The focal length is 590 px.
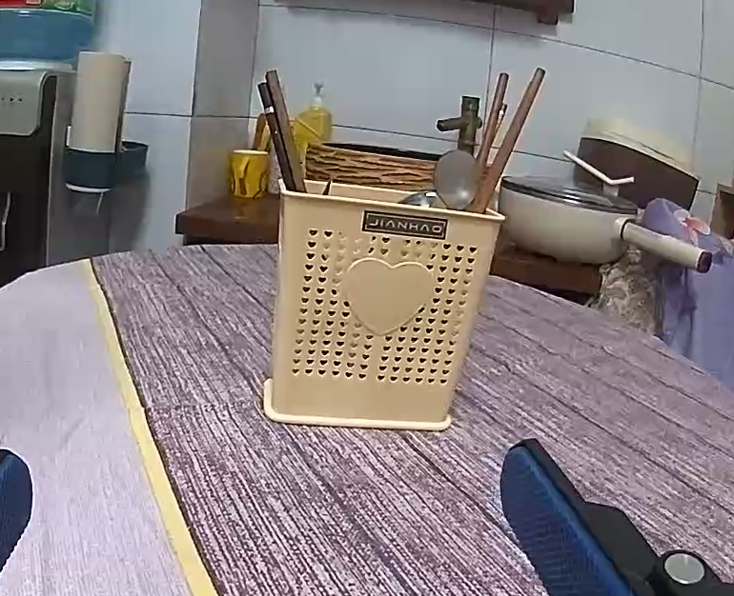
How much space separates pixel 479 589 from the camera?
255mm

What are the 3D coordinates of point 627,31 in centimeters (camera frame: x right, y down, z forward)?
(69.3, -65.9, 128.1)

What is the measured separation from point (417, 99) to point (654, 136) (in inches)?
22.68

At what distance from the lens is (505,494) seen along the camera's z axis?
0.113 metres

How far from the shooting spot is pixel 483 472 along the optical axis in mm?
358

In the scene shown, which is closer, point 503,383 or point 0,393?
point 0,393

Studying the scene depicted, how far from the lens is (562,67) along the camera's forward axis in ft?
4.336

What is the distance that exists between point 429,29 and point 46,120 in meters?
0.928

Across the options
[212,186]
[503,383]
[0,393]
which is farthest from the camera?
[212,186]

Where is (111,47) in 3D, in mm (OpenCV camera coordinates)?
(-485, -496, 988)

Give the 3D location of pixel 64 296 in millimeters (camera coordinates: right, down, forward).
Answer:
(-293, 0, 515)

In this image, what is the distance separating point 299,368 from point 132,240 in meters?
0.860

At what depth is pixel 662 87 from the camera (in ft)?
4.307

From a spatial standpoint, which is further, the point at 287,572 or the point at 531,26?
the point at 531,26

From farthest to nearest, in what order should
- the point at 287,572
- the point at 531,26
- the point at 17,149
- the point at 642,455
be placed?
the point at 531,26
the point at 17,149
the point at 642,455
the point at 287,572

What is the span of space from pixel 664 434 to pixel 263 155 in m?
1.059

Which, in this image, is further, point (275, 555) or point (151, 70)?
point (151, 70)

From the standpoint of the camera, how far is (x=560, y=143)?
4.507 feet

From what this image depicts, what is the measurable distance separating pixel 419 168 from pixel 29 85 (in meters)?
0.662

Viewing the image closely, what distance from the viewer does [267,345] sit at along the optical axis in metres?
0.497

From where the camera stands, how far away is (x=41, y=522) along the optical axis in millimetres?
237

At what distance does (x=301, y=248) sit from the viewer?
343mm

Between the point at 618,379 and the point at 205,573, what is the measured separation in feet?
1.447
